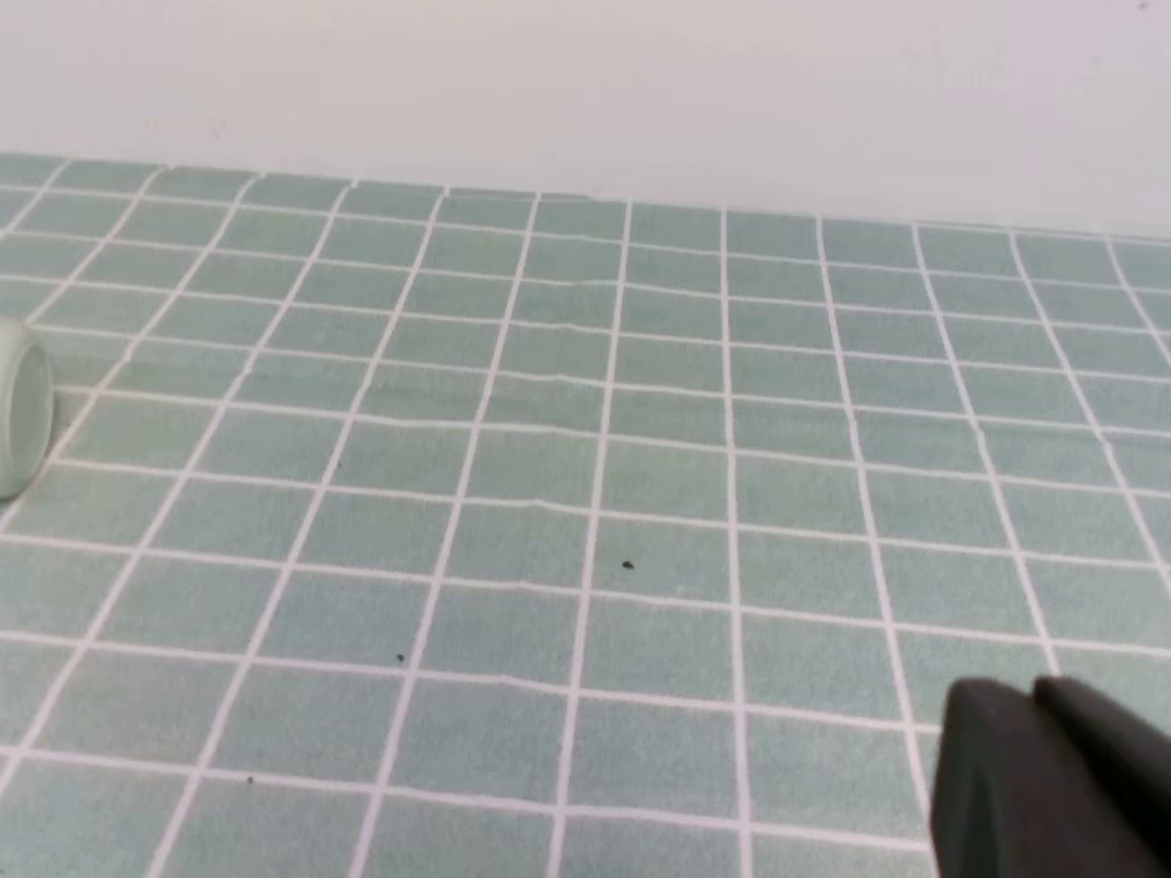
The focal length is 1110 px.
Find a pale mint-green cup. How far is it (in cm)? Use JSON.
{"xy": [26, 375], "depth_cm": 39.1}
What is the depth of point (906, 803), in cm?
30.4
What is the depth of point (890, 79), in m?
0.534
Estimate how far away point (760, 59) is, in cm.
53.2
